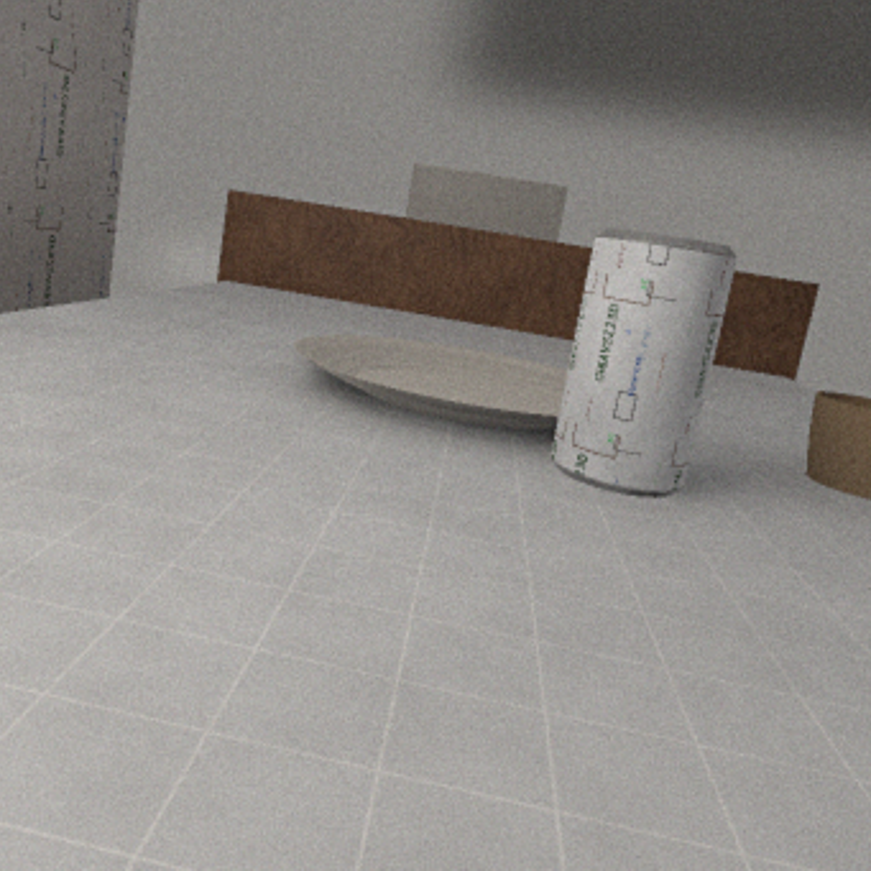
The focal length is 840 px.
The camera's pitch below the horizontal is 13°.
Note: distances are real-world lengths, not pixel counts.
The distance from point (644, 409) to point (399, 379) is 23cm.
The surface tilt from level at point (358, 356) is 22°.
